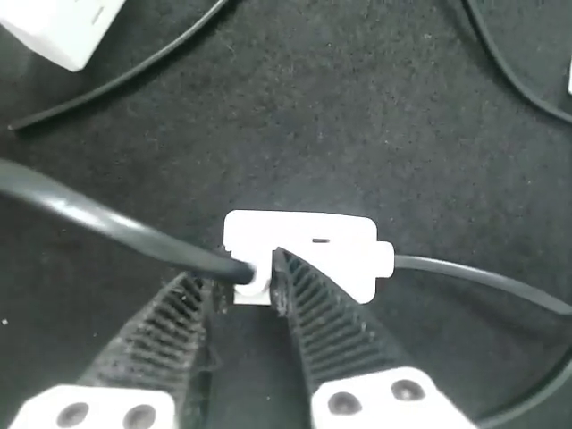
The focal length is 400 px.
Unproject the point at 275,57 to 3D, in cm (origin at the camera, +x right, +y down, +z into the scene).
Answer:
(-0.2, -5.3, 14.4)

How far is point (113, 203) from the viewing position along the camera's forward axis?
14.0 cm

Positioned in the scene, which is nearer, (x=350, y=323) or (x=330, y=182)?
(x=350, y=323)

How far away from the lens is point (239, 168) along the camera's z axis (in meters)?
0.143

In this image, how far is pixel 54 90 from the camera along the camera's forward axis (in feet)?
0.456

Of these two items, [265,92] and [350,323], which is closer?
[350,323]

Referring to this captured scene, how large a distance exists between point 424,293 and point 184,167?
97 mm

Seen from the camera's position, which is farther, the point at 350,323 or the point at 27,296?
the point at 27,296

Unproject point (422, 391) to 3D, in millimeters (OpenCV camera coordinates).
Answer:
(27, 35, 77)

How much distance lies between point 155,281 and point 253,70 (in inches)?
3.20

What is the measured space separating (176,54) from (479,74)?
109mm

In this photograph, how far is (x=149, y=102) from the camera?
141mm

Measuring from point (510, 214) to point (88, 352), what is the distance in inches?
6.17

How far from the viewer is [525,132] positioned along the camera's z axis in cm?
15.0

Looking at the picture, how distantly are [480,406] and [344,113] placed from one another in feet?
0.383

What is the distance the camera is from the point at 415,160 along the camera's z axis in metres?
0.147

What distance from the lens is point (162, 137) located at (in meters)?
0.141

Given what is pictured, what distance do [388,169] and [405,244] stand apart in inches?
1.09

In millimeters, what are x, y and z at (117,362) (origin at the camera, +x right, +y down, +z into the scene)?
(-34, 32, 84)

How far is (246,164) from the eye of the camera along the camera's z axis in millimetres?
143

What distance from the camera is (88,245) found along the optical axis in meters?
0.139
